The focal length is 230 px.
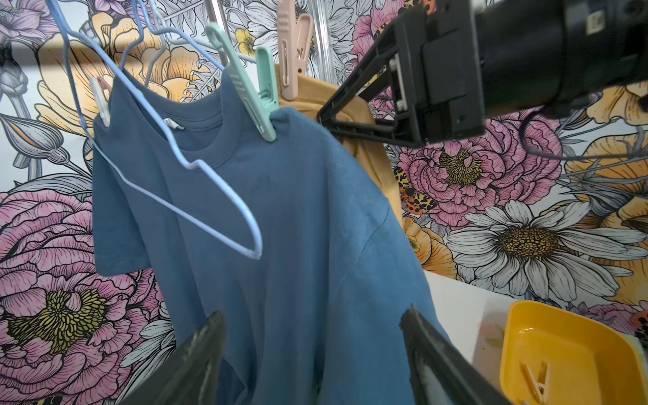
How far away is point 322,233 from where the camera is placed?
150 millimetres

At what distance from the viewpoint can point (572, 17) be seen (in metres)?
0.101

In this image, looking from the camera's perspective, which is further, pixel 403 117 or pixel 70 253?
pixel 70 253

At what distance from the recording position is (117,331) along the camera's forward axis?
15.78 inches

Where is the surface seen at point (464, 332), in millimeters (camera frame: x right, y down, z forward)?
(336, 292, 518)

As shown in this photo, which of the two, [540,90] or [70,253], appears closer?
[540,90]

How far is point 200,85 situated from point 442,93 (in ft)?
1.592

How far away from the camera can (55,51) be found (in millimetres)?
319

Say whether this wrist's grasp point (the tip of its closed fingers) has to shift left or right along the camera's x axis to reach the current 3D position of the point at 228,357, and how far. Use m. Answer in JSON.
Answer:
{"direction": "left", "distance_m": 0.118}

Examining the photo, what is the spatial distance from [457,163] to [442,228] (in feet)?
0.633

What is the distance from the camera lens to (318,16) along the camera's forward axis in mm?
651

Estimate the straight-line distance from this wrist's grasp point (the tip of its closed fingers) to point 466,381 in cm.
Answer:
5.3

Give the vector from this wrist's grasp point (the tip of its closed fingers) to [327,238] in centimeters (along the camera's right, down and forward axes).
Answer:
(0.7, -2.5, 5.3)

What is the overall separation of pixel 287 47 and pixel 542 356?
67.4 cm

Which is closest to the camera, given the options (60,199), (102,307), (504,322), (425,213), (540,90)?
(540,90)

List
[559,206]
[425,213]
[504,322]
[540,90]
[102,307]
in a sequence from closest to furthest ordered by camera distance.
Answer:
[540,90], [102,307], [559,206], [504,322], [425,213]

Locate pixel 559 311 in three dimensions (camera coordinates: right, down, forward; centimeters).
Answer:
(49.1, 21.9, 46.0)

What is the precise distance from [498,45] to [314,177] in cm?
11.7

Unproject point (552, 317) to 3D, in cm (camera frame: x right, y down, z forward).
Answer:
(48.7, 23.4, 46.8)

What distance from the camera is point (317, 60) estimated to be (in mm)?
688

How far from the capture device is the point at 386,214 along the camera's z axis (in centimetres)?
13.8

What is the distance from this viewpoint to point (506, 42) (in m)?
0.114

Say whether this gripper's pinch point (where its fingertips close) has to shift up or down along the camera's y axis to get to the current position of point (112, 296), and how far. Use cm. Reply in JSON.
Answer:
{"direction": "down", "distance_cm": 11.1}

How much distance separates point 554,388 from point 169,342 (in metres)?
0.728

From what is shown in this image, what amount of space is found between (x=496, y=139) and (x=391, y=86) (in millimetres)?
522

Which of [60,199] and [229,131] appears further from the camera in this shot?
[60,199]

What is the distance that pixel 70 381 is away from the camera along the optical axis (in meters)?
0.362
